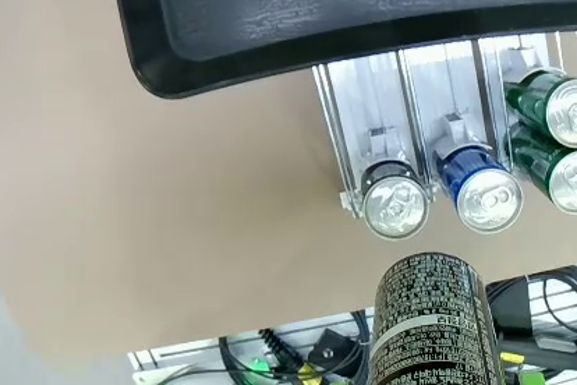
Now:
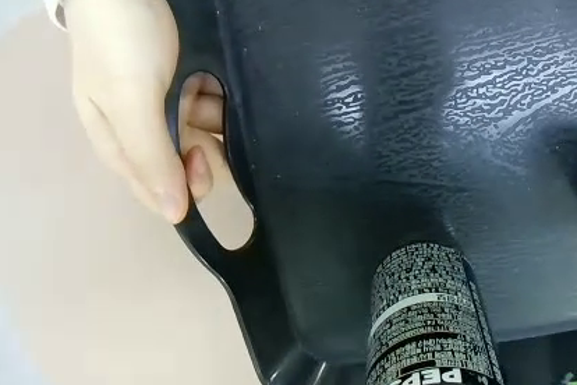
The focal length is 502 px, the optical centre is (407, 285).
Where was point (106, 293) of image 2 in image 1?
[40, 120]
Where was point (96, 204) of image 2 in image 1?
[42, 34]
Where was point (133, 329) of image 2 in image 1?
[60, 155]
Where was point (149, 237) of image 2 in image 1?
[82, 57]
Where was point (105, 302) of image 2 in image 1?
[38, 129]
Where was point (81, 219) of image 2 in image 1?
[28, 51]
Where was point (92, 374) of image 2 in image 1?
[21, 214]
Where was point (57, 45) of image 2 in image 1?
out of view
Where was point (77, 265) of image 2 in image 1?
[19, 96]
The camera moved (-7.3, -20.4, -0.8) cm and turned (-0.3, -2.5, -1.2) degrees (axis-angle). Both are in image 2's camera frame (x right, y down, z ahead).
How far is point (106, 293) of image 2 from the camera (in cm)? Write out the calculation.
In image 1: (40, 120)
Lens distortion: too large to triangulate
Estimated depth ≈ 46.2 cm
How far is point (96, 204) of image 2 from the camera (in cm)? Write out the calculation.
In image 1: (42, 34)
Lens distortion: too large to triangulate
Estimated depth ≈ 41.6 cm
